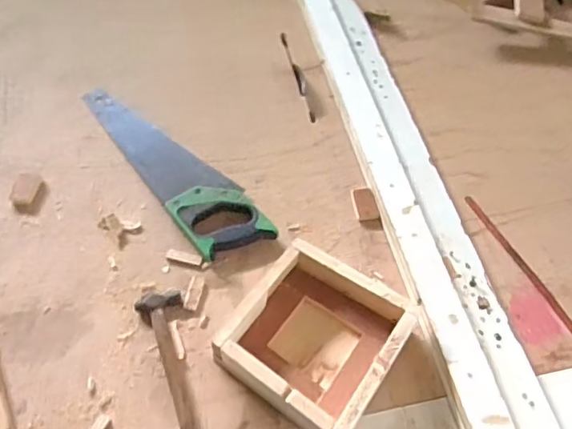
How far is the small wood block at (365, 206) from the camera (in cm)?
84.2
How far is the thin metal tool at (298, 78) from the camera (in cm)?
101.7
